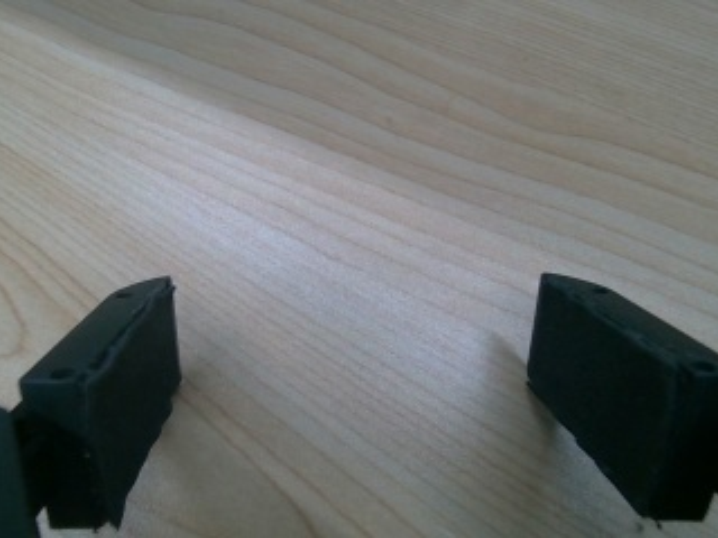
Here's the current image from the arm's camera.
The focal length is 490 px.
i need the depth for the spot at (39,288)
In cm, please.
The camera is 12.6 centimeters from the spot at (39,288).

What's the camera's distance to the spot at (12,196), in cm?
About 13.8 centimeters.

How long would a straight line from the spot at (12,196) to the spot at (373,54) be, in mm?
Best guess: 130 millimeters.

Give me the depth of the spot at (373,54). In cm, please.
Estimated at 17.9 centimeters.

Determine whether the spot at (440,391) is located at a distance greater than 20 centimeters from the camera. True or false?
False.

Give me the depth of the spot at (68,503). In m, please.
It's 0.062 meters away.

